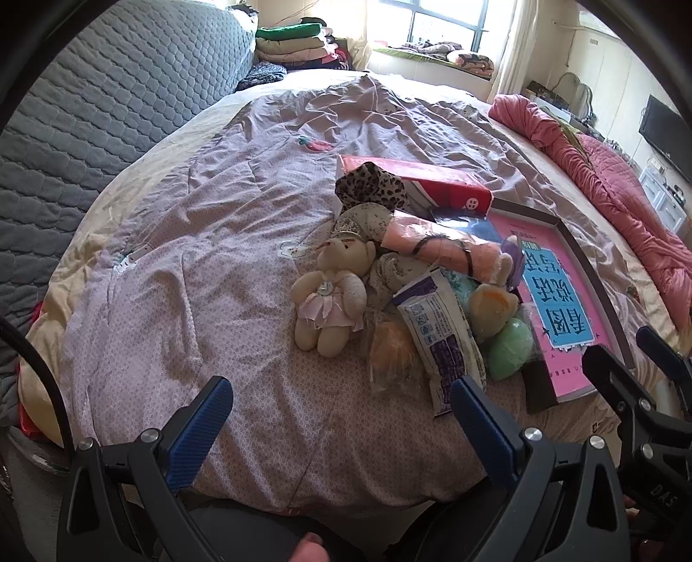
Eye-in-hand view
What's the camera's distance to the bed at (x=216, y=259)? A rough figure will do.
10 in
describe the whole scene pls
A bedroom seen from a gripper camera, with dark jaws with blue pads along the bottom. On the bed's pale purple cover is a cluster of things: a beige teddy in a pink skirt, a white and purple packet, wrapped items, a red box and a pink and blue item with Chinese text in a dark frame or box. Behind are folded bedding, a bright window with curtains, a pink quilt at the right and a TV on the wall.
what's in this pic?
A pile of small items, including a teddy bear, plastic-wrapped packets and boxes, sits on a bed with a patterned pinkish-purple cover, with dark gripper jaws at the bottom edge.
